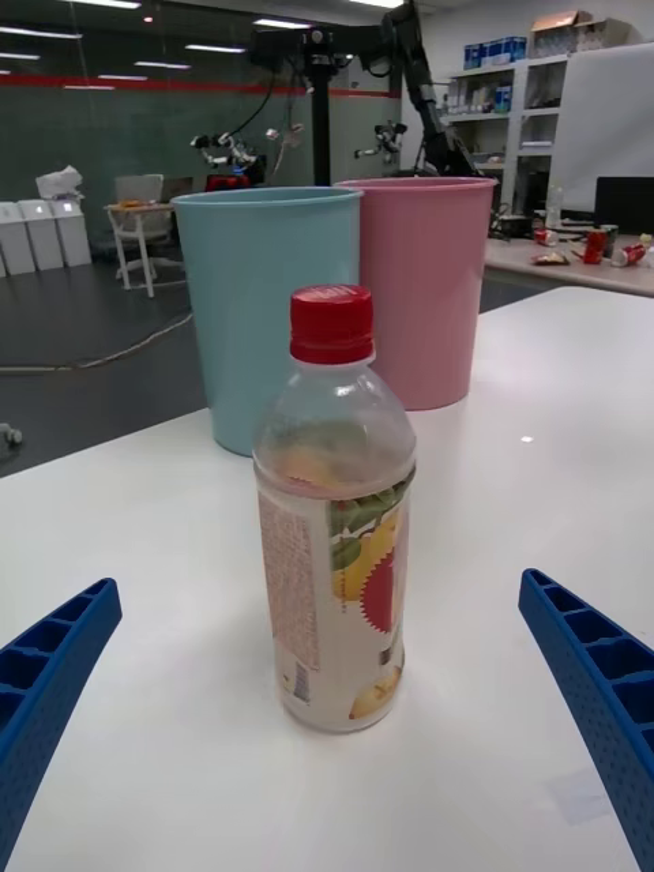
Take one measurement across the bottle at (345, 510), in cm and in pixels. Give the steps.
True size ≈ 6.2 cm
Edge pixels: (259, 510), (408, 510)
Size in the image = 408 - 259 = 149 px
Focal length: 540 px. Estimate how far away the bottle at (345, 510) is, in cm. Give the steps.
Depth = focal length · true size / size in the image = 540 · 6.2 / 149 = 22.5 cm
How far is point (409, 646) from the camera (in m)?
0.307
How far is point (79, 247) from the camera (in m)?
5.858
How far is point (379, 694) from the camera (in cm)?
25.7
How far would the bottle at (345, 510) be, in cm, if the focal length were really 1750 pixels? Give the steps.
Depth = focal length · true size / size in the image = 1750 · 6.2 / 149 = 72.8 cm
